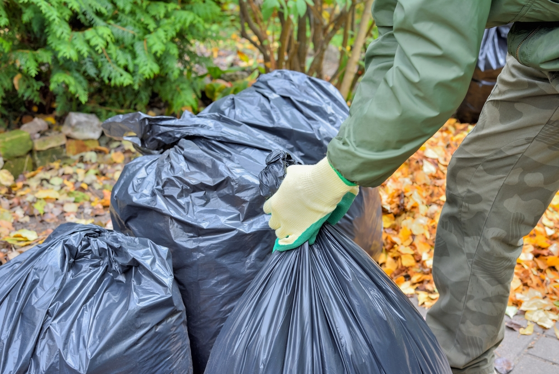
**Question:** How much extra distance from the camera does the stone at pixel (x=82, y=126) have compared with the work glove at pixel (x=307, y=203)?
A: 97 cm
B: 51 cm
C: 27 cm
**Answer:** A

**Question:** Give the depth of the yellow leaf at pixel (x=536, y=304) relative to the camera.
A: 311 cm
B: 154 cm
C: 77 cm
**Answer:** B

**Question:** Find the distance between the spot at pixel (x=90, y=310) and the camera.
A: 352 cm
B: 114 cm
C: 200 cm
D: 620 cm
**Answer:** B

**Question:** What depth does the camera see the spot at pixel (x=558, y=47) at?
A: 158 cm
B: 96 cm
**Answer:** B

